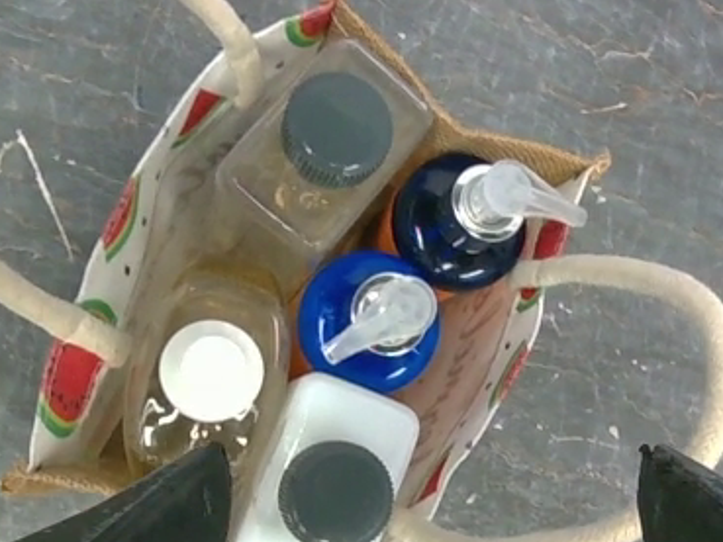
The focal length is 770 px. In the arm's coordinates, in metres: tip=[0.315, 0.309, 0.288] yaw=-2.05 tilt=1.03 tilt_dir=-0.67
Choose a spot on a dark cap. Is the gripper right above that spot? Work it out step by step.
Dark cap: at (332, 496)
Going straight down, the gripper lands at: (342, 471)
Offset right in the picture ≈ -0.003 m
Offset up in the picture ≈ -0.007 m
Picture right, in the arm's axes = (cos(yaw), sin(yaw)) = (cos(-2.05), sin(-2.05)) = (-0.461, -0.887)
Picture up, in the arm's axes = (-sin(yaw), cos(yaw)) = (0.887, -0.461)
Move = offset right × picture right + offset up × picture up = -0.003 × (-0.461, -0.887) + (-0.007) × (0.887, -0.461) = (-0.005, 0.006) m
Target = tip + move = (0.315, 0.309) + (-0.005, 0.006) = (0.310, 0.315) m
Length of the move = √((-0.005)² + 0.006²) = 0.008 m
Lined up (within 0.02 m)? 0.008 < 0.02, so yes
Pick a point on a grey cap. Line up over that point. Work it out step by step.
Grey cap: at (334, 126)
Going straight down, the gripper lands at: (342, 471)
Offset right in the picture ≈ -0.005 m
Offset up in the picture ≈ 0.110 m
Picture right, in the arm's axes = (cos(yaw), sin(yaw)) = (cos(-2.05), sin(-2.05)) = (-0.461, -0.887)
Picture up, in the arm's axes = (-sin(yaw), cos(yaw)) = (0.887, -0.461)
Move = offset right × picture right + offset up × picture up = -0.005 × (-0.461, -0.887) + 0.110 × (0.887, -0.461) = (0.100, -0.046) m
Target = tip + move = (0.315, 0.309) + (0.100, -0.046) = (0.415, 0.263) m
Length of the move = √(0.100² + (-0.046)²) = 0.110 m
Lined up already (within 0.02 m)? 0.110 ≥ 0.02, so no
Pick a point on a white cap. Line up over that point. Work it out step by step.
White cap: at (210, 368)
Going straight down, the gripper lands at: (342, 471)
Offset right in the picture ≈ -0.040 m
Offset up in the picture ≈ 0.030 m
Picture right, in the arm's axes = (cos(yaw), sin(yaw)) = (cos(-2.05), sin(-2.05)) = (-0.461, -0.887)
Picture up, in the arm's axes = (-sin(yaw), cos(yaw)) = (0.887, -0.461)
Move = offset right × picture right + offset up × picture up = -0.040 × (-0.461, -0.887) + 0.030 × (0.887, -0.461) = (0.045, 0.022) m
Target = tip + move = (0.315, 0.309) + (0.045, 0.022) = (0.360, 0.331) m
Length of the move = √(0.045² + 0.022²) = 0.050 m
Lined up already (within 0.02 m)? 0.050 ≥ 0.02, so no
